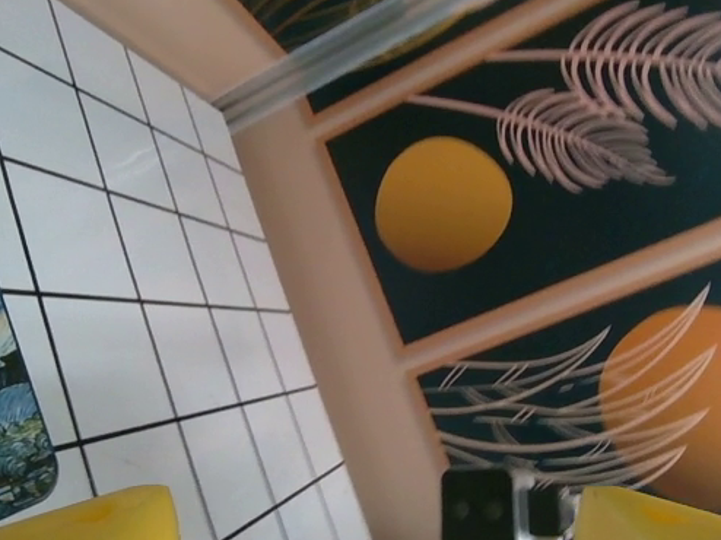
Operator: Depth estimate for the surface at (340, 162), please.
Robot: About 81.2 cm from the camera.
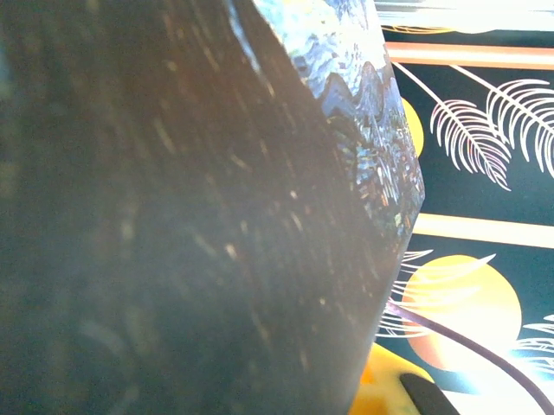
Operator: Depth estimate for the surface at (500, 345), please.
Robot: About 66.9 cm from the camera.
